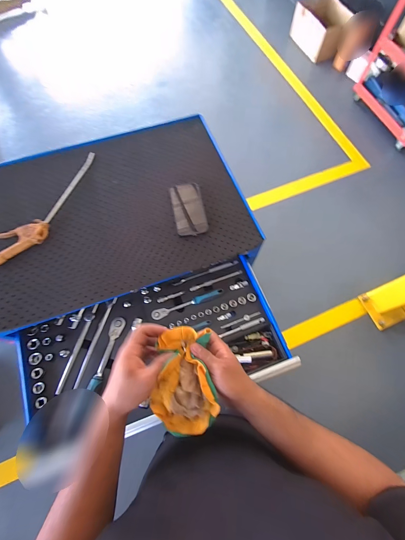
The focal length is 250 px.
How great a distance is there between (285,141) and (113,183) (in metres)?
2.11

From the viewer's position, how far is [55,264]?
60.3 cm

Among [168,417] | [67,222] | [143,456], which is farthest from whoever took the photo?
[67,222]

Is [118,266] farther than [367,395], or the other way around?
[367,395]

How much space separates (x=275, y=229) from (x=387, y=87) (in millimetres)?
1384

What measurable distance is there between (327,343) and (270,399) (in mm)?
1488

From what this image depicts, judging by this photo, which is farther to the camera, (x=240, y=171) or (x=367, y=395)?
(x=240, y=171)

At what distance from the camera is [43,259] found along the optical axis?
60.4 cm

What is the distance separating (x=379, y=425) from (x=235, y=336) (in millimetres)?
1604

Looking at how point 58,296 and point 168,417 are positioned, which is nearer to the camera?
point 168,417

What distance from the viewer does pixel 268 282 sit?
253.7 centimetres

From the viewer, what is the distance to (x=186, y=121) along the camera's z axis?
0.78 metres

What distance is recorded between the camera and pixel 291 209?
221.3 cm

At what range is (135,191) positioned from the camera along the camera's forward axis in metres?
0.68

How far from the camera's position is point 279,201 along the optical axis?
7.241ft

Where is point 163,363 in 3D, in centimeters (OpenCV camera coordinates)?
(-6.0, 14.4, 37.7)

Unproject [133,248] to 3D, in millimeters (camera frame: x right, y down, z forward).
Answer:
(-167, -50, 619)

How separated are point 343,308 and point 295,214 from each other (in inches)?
38.07

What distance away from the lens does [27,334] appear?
1.970ft

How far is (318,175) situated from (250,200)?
57.3cm

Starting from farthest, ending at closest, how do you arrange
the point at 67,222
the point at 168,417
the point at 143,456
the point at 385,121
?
the point at 385,121
the point at 67,222
the point at 143,456
the point at 168,417

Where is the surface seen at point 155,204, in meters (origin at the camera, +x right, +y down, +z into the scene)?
(-0.121, -0.169, 0.668)

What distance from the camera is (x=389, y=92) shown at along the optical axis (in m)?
2.13
